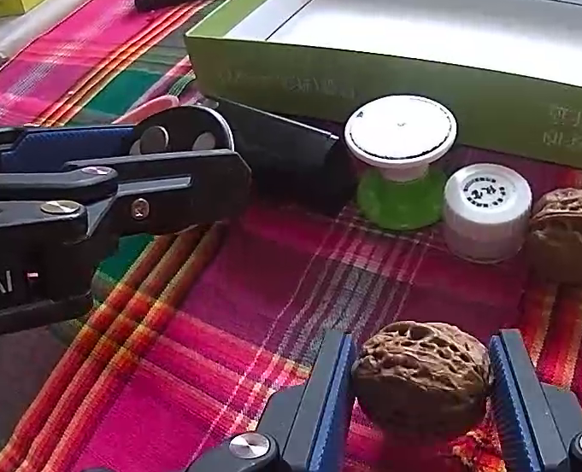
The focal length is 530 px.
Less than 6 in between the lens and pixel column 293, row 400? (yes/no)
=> yes
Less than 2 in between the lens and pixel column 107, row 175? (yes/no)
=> no
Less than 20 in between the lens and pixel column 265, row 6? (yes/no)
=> yes
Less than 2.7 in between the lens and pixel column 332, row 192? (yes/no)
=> no
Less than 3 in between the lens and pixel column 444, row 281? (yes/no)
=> no
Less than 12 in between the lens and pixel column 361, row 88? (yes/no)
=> yes
